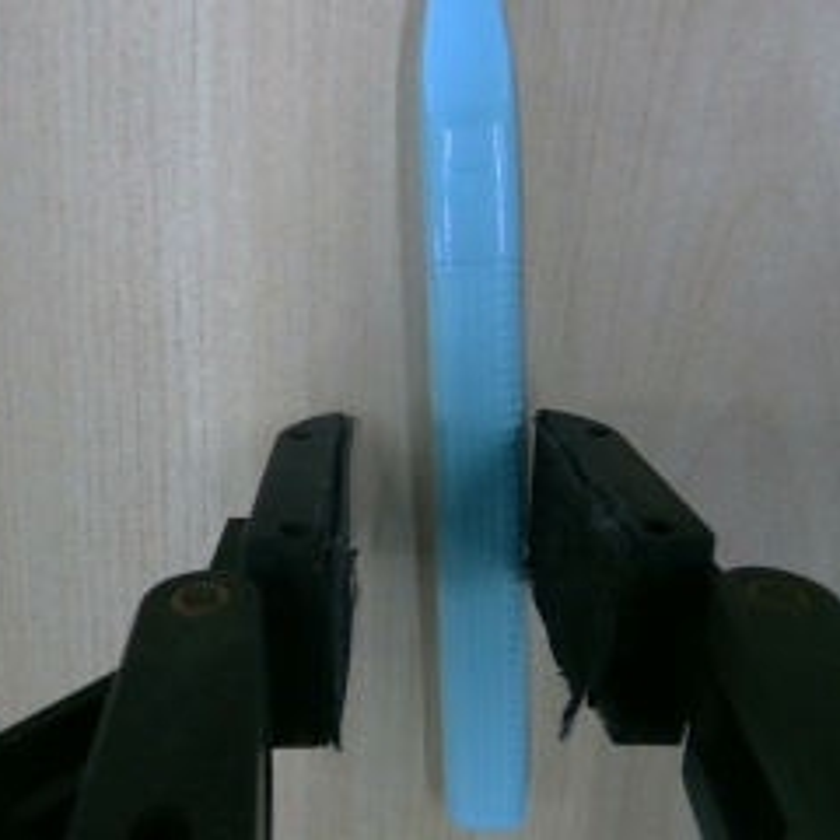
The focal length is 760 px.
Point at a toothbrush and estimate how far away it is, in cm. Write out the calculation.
Pixel: (467, 96)
Edge pixels: (434, 415), (522, 412)
Size in the image = sqrt((522 - 434)^2 + (415 - 412)^2) = 88 px
Real size ≈ 1.2 cm
Depth = focal length * real size / size in the image = 760 * 1.2 / 88 = 10.4 cm
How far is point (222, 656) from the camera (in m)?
0.06
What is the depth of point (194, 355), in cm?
11.0
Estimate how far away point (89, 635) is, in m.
0.12
